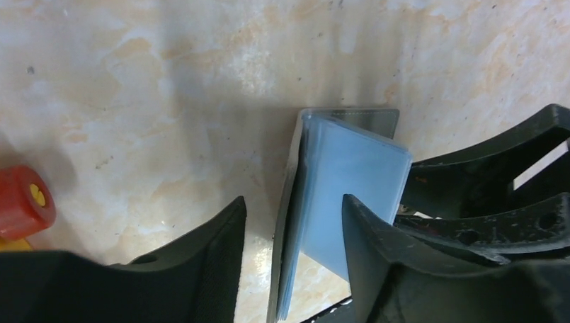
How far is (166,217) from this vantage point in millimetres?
170

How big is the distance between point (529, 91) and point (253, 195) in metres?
0.314

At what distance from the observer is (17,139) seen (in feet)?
0.404

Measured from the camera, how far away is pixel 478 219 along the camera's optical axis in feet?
0.473

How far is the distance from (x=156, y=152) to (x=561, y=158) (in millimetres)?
200

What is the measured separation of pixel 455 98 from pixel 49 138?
274 mm

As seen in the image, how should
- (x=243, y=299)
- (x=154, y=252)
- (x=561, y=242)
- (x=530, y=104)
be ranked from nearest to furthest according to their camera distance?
(x=154, y=252) → (x=561, y=242) → (x=243, y=299) → (x=530, y=104)

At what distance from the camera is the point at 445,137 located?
269 mm

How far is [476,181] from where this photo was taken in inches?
7.09

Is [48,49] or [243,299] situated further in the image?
[243,299]

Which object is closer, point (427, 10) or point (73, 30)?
point (73, 30)

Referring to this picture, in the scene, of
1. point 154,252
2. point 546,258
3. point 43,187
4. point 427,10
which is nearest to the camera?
point 546,258

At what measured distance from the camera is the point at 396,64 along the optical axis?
20.3 centimetres

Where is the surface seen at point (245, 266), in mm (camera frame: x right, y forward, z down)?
(-28, 217, 74)

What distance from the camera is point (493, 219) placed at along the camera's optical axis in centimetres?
13.7

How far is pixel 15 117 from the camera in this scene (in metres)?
0.120

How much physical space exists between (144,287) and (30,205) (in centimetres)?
9.8

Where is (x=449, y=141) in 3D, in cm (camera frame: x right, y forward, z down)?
(15.2, 27.5, -1.9)

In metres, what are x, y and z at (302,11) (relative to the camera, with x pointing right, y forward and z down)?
(0.009, 0.156, -0.077)

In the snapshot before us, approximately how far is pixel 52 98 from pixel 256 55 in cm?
8.9

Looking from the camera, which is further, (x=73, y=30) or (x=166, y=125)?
(x=166, y=125)

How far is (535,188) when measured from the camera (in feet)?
0.505

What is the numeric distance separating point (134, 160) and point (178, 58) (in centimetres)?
5.3
